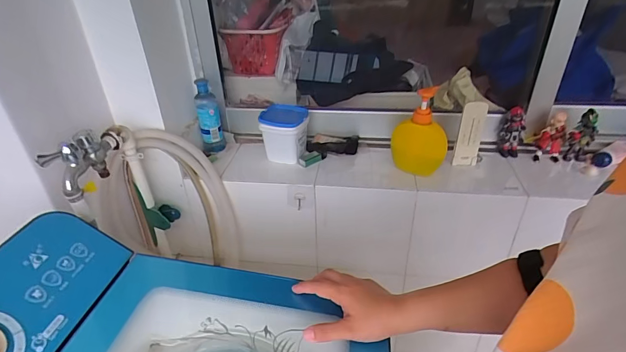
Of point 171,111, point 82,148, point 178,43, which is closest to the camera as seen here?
point 82,148

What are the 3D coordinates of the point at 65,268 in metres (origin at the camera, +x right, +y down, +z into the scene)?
(-0.324, 0.121, 0.484)

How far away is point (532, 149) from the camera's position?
81.7 centimetres

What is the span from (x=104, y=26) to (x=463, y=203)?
0.734m

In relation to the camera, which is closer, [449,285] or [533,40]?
[449,285]

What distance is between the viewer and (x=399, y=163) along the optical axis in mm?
771

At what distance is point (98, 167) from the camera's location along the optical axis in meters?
0.613

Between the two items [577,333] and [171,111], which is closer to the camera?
[577,333]

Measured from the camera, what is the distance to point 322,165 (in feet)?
2.755

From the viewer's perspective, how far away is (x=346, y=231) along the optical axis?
2.620ft

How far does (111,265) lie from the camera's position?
0.535m

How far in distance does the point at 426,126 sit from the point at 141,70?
0.540 m

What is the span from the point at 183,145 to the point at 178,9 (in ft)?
0.954

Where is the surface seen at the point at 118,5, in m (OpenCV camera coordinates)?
(-0.323, -0.284, 0.613)

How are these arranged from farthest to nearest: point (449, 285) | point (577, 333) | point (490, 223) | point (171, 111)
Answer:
point (171, 111) > point (490, 223) > point (449, 285) > point (577, 333)

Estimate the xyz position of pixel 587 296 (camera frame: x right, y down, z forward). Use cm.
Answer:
(19.3, 8.5, 25.9)

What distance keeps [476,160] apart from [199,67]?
633 millimetres

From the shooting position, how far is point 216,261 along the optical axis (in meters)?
0.879

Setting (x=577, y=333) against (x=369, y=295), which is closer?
(x=577, y=333)

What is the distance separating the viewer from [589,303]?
0.841 ft

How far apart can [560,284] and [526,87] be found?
2.072ft

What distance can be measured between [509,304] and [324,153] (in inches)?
20.31

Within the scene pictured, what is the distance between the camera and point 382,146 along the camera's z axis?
34.07 inches
